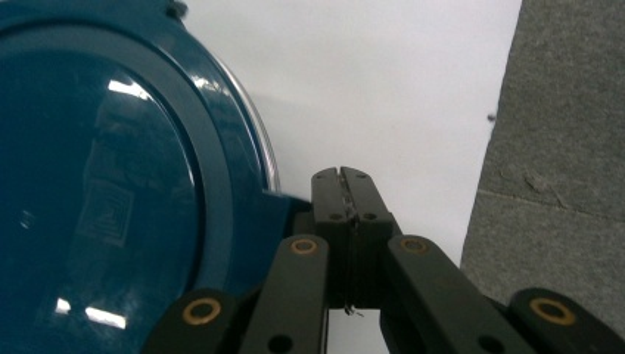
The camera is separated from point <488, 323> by 49 millimetres.
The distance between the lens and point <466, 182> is 152 millimetres.
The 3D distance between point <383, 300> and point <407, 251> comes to 16 millimetres.
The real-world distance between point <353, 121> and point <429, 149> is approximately 39 millimetres.
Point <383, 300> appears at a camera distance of 78 millimetres.
